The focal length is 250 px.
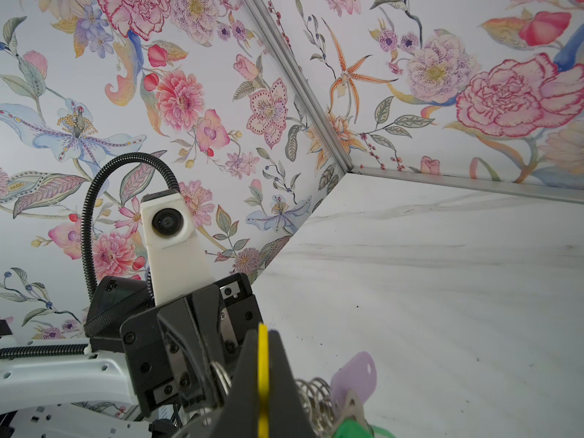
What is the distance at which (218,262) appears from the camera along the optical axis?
72.8 cm

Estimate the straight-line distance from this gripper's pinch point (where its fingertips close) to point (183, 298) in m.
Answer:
0.100

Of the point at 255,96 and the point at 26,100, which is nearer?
the point at 26,100

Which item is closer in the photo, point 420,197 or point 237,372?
point 237,372

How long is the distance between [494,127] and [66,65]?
0.836m

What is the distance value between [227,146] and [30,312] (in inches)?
23.79

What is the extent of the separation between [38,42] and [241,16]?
1.465 feet

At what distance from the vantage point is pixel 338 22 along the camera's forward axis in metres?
0.513

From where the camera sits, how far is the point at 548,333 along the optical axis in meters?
0.360

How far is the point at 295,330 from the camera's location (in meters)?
0.555

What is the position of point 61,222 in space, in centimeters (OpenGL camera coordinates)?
(-52.8, -0.8, -49.9)

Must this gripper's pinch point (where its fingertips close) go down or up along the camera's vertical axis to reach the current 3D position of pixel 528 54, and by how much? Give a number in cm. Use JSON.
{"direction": "up", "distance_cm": 25.8}

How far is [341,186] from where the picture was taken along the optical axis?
0.802 m

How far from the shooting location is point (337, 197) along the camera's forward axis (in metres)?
0.780

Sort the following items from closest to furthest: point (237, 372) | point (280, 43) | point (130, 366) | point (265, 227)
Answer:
point (237, 372) < point (130, 366) < point (280, 43) < point (265, 227)

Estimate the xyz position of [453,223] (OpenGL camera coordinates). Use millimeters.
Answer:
(309, -7, -522)

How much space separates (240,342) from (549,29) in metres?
0.502

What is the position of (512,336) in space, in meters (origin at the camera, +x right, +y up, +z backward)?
(0.290, -0.146, -0.375)

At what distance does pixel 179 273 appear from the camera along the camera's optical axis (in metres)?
0.185

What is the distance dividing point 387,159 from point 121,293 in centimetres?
70.9

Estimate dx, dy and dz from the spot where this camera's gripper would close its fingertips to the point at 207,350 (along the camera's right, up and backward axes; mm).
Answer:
(-31, -18, -30)

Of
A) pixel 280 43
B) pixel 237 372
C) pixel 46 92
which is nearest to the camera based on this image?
pixel 237 372

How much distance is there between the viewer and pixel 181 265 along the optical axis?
18.5cm

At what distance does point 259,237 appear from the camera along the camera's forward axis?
78.4 cm

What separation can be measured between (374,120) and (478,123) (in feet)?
0.727

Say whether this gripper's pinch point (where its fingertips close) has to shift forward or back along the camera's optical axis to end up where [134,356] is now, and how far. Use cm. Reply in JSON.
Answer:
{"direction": "forward", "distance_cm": 6.4}

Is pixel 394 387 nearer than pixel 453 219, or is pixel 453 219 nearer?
pixel 394 387
